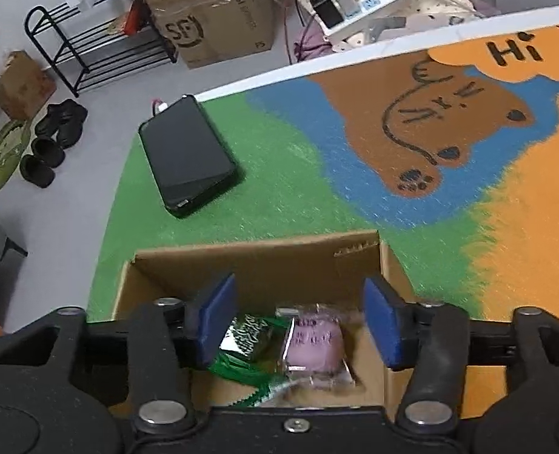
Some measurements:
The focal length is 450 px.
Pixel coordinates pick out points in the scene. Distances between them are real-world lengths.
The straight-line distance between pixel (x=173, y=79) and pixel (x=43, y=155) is seventy centimetres.
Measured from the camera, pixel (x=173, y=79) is one hundred eighty-nine centimetres away.
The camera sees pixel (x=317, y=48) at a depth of eighty-seven centimetres.
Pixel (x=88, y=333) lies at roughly nine centimetres from the camera.
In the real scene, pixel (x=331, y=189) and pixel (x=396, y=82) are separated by fourteen centimetres, point to point.
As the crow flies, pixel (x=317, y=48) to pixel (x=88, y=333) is eighty-eight centimetres.
